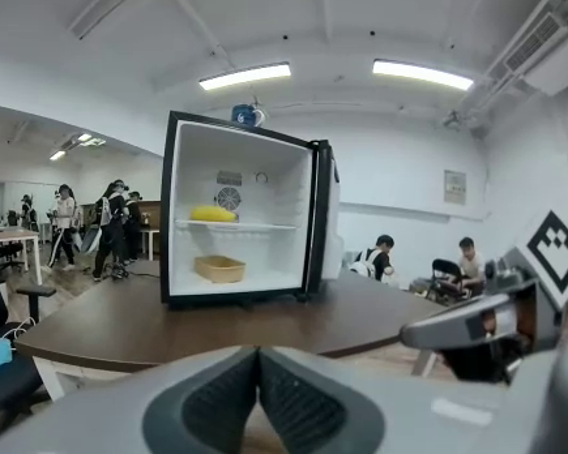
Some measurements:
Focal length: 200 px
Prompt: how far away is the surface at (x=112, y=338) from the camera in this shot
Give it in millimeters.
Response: 254 millimeters

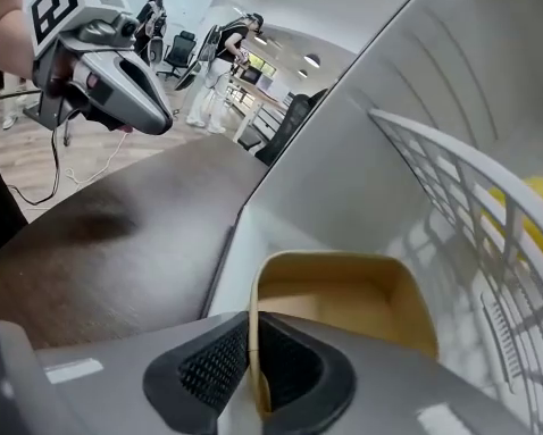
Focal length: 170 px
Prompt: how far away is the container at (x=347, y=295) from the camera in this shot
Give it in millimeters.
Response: 145 millimeters

